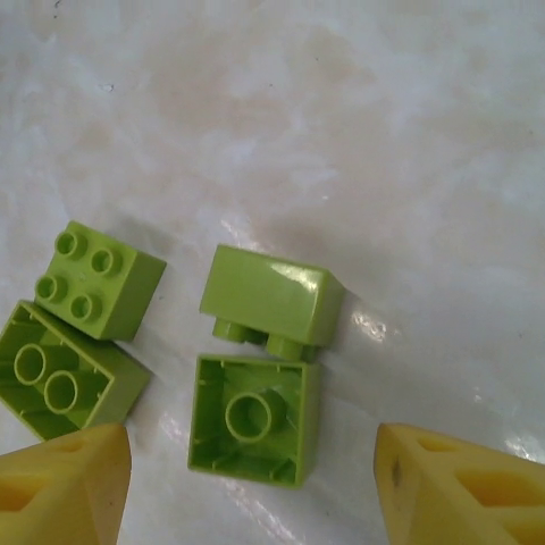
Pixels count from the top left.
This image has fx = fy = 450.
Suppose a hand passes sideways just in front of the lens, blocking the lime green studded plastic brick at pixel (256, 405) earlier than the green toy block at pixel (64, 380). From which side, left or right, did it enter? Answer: right
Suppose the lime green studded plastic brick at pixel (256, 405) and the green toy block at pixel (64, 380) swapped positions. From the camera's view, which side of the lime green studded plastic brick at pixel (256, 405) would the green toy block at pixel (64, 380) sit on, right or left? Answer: right
